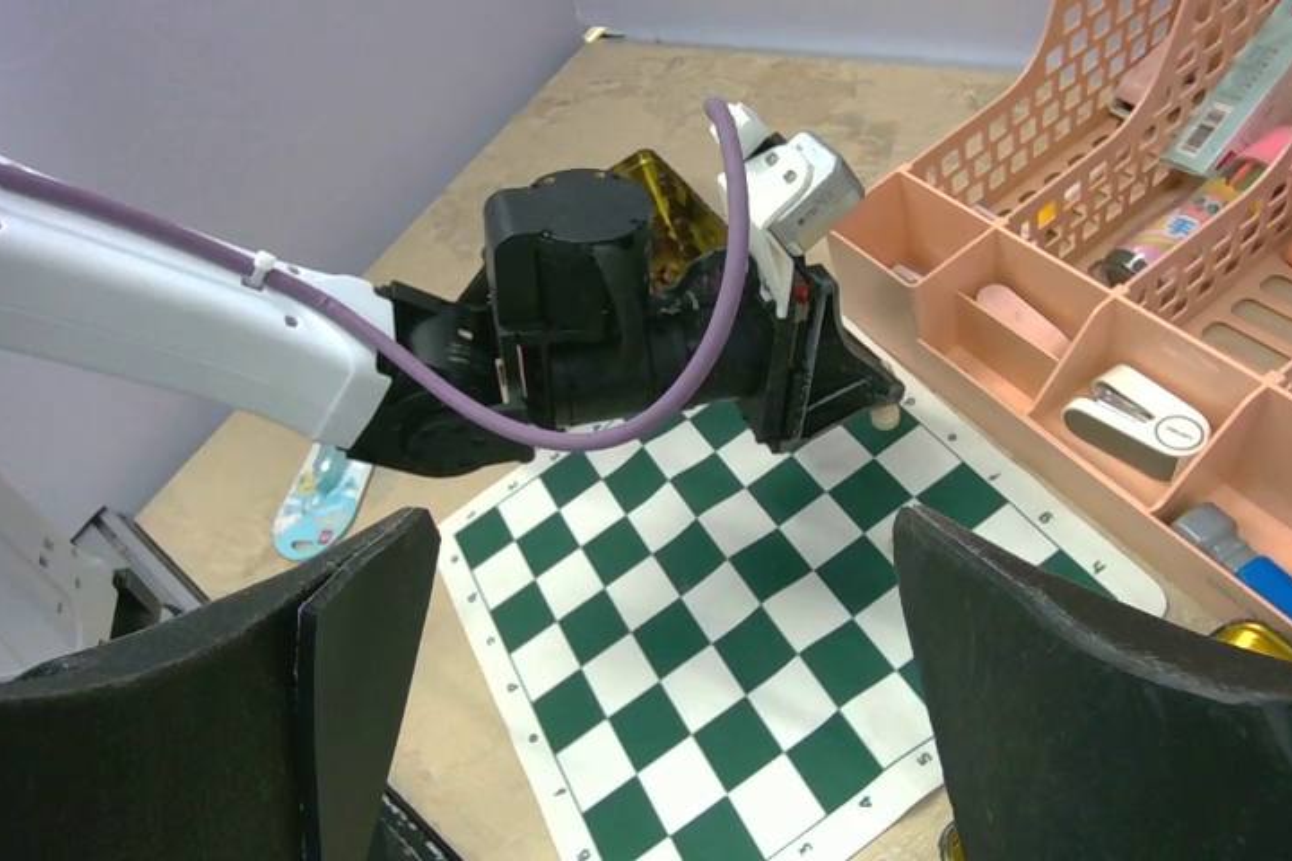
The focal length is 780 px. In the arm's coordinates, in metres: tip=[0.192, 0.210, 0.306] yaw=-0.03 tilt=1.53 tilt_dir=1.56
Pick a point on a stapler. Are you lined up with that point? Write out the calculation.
Stapler: at (1129, 420)
Going straight down, the gripper lands at: (875, 815)
Offset right in the image ~ 0.159 m
Offset up in the image ~ 0.165 m
Image right, in the arm's axes = (cos(yaw), sin(yaw)) = (cos(-0.03), sin(-0.03)) = (1.000, -0.030)
Image up, in the arm's axes = (-sin(yaw), cos(yaw)) = (0.030, 1.000)
Move = offset right * image right + offset up * image up = 0.159 * (1.000, -0.030) + 0.165 * (0.030, 1.000) = (0.164, 0.160) m
Goal = tip + move = (0.192, 0.210) + (0.164, 0.160) = (0.356, 0.370) m
Length of the move = sqrt(0.164**2 + 0.160**2) = 0.229 m
Lined up (within 0.02 m)? 0.229 >= 0.02, so no
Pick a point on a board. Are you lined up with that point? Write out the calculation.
Board: at (670, 574)
Going straight down, the gripper lands at: (875, 815)
Offset right in the image ~ -0.104 m
Offset up in the image ~ 0.145 m
Image right, in the arm's axes = (cos(yaw), sin(yaw)) = (cos(-0.03), sin(-0.03)) = (1.000, -0.030)
Image up, in the arm's axes = (-sin(yaw), cos(yaw)) = (0.030, 1.000)
Move = offset right * image right + offset up * image up = -0.104 * (1.000, -0.030) + 0.145 * (0.030, 1.000) = (-0.100, 0.148) m
Goal = tip + move = (0.192, 0.210) + (-0.100, 0.148) = (0.092, 0.358) m
Length of the move = sqrt((-0.100)**2 + 0.148**2) = 0.179 m
Lined up (within 0.02 m)? 0.179 >= 0.02, so no
